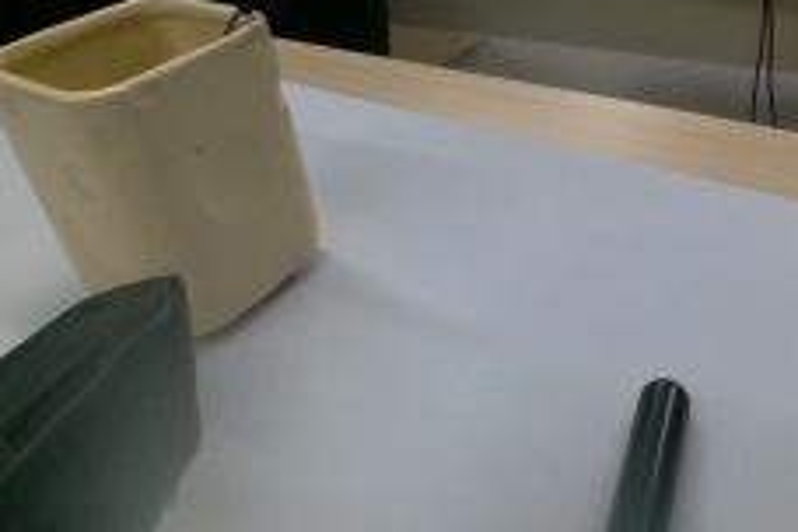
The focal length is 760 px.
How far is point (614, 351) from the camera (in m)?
0.275
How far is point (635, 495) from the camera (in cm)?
20.9
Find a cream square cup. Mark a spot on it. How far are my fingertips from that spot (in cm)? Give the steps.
Where the fingertips would meet: pixel (548, 295), depth ≈ 11.2 cm
Cream square cup: pixel (138, 99), depth ≈ 23.9 cm
Ahead = object depth − fingertip depth = 23.9 − 11.2 = 12.7 cm
Right of the fingertips ≈ -11.9 cm
Down from the fingertips ≈ -5.4 cm
Total distance = √(ahead² + right² + down²) = √(12.7² + (-11.9)² + (-5.4)²) = 18.2 cm
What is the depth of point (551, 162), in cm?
38.7
